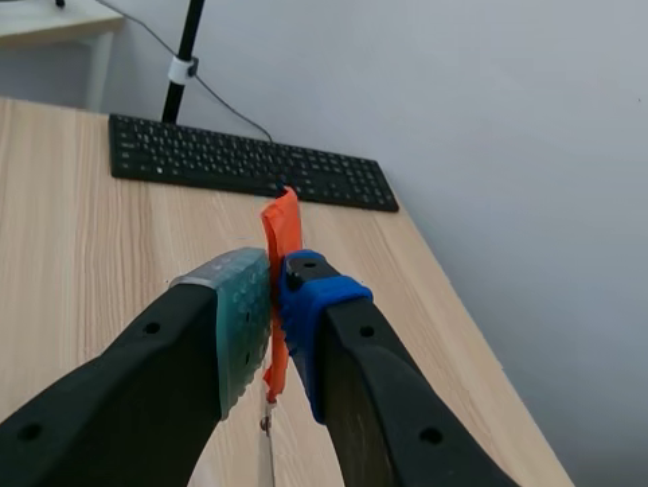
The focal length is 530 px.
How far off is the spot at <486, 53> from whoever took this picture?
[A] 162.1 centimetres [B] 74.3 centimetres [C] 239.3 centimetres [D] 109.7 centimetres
B
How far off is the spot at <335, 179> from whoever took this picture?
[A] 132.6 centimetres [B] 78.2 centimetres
B
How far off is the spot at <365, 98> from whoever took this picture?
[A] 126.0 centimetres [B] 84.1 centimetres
B
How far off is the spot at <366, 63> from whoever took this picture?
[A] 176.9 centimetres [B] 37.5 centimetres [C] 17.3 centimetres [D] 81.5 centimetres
D
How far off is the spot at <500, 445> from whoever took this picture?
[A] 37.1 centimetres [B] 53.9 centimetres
B
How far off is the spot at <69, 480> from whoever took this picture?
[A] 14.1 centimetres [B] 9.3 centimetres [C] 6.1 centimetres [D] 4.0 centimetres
C
